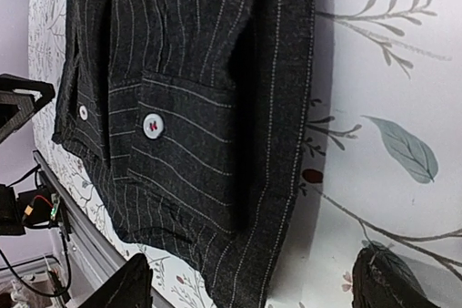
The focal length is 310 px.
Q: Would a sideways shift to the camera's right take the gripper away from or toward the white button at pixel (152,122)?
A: Away from.
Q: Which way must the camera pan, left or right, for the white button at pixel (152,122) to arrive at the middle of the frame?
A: Left.
